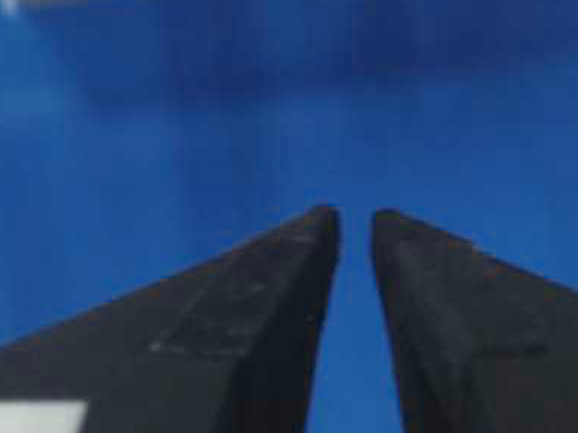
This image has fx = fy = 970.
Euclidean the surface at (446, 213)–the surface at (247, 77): 8.4 centimetres
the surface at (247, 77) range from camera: 34.2 centimetres
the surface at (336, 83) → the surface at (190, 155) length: 5.6 centimetres
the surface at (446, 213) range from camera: 33.1 centimetres
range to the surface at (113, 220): 34.0 centimetres
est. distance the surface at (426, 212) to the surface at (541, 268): 4.4 centimetres
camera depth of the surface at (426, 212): 33.2 centimetres
